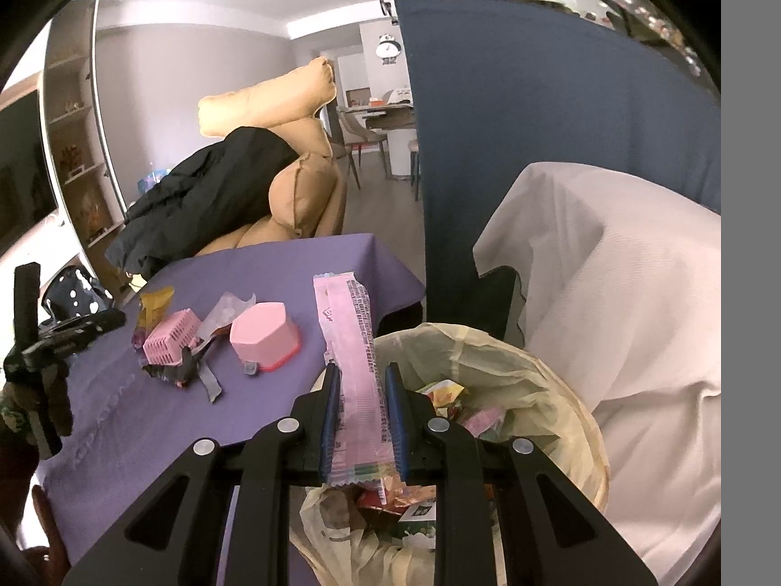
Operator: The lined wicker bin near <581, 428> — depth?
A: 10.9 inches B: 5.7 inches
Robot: B
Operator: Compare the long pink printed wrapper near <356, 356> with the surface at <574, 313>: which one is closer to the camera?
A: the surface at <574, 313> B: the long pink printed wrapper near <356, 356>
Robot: B
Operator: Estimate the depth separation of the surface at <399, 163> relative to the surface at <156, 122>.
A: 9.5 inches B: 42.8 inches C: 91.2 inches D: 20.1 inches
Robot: B
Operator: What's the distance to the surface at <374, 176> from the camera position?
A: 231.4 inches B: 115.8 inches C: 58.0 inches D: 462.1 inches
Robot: B
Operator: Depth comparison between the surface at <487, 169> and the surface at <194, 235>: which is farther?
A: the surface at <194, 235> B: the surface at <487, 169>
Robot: A
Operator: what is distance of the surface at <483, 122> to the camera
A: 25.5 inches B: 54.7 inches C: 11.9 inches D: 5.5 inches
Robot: C
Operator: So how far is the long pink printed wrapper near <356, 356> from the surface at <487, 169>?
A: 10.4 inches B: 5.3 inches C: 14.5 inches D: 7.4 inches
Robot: C
